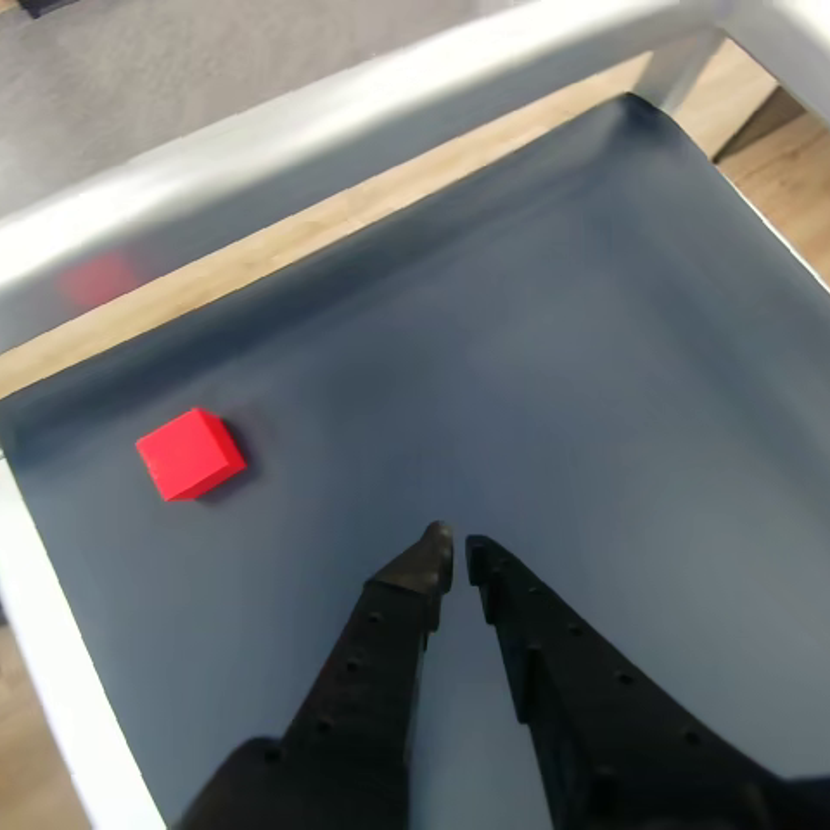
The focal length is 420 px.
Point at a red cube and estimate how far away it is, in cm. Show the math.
Pixel: (189, 453)
Endpoints: (171, 420), (212, 490)
Span in pixels = sqrt((212 - 171)^2 + (490 - 420)^2) = 81 px
Actual span ≈ 3.6 cm
Depth = focal length * actual span / span in pixels = 420 * 3.6 / 81 = 18.7 cm
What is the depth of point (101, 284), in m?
0.157
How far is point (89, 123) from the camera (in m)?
1.305
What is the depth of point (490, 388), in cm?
23.4
